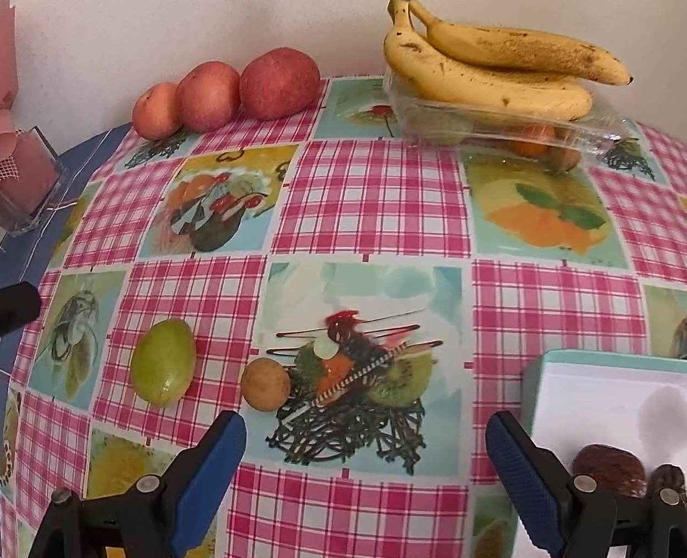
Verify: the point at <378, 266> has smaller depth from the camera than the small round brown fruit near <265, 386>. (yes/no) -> no
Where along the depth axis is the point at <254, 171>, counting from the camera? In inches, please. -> 10.1 in from the camera.
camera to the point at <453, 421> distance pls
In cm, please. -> 14.9 cm from the camera.
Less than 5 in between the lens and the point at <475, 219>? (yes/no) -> no
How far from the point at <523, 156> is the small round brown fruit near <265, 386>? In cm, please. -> Close to 25.1 cm.
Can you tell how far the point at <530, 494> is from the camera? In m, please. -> The point at <530, 494> sits about 0.064 m away.
